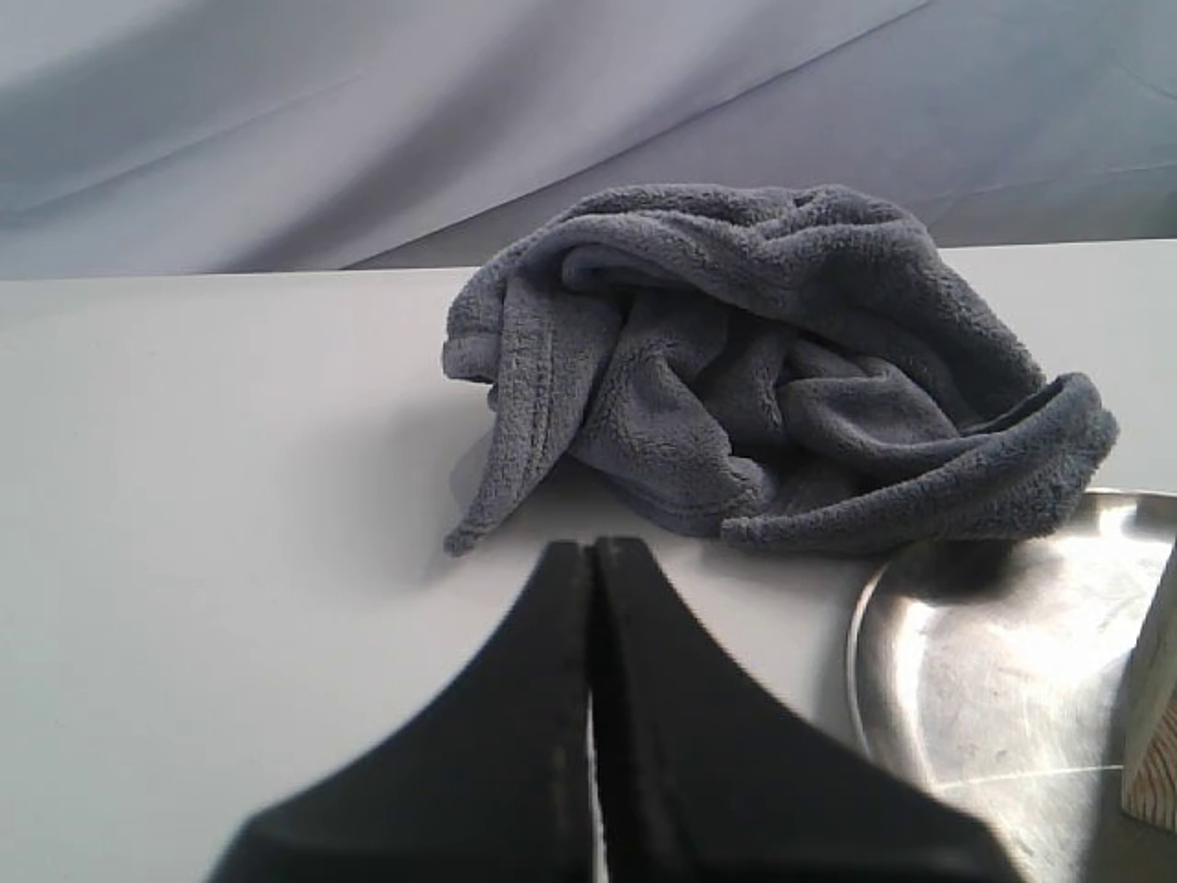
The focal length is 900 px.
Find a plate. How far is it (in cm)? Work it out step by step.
Location: (990, 648)
Edge pixels: (850, 687), (1120, 687)
Size in the image = 1120 - 850 = 270 px
True size ≈ 9.6 cm
Distance from the camera = focal length · true size / size in the image = 900 · 9.6 / 270 = 32.0 cm
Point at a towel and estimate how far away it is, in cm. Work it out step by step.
Location: (769, 363)
Edge pixels: (444, 369), (1038, 369)
Size in the image = 1038 - 444 = 594 px
True size ≈ 28.9 cm
Distance from the camera = focal length · true size / size in the image = 900 · 28.9 / 594 = 43.8 cm
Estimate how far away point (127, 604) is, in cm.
39.8
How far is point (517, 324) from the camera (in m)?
0.435
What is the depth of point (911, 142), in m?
1.104
